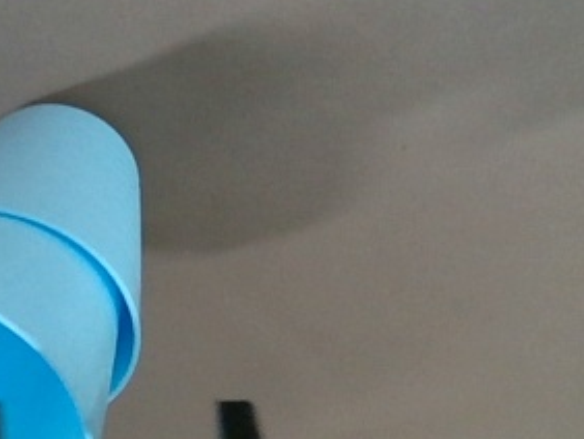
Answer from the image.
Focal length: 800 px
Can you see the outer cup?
Yes.

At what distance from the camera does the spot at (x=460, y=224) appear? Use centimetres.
29.5 centimetres.

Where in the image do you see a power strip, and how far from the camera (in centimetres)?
Not in the image.

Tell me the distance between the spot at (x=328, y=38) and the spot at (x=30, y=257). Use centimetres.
13.0 centimetres.

